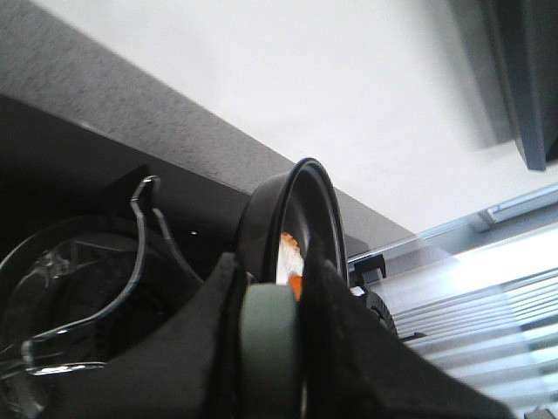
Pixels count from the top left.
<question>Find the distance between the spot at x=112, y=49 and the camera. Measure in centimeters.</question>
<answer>40.9 cm</answer>
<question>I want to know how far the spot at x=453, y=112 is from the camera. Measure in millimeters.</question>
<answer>631 mm</answer>
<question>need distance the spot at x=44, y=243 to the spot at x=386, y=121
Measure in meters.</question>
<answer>0.483 m</answer>
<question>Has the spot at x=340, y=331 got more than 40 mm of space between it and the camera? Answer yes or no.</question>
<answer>yes</answer>
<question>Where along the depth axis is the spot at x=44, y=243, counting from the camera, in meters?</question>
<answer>0.266 m</answer>
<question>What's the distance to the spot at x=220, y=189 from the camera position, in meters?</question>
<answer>0.482 m</answer>
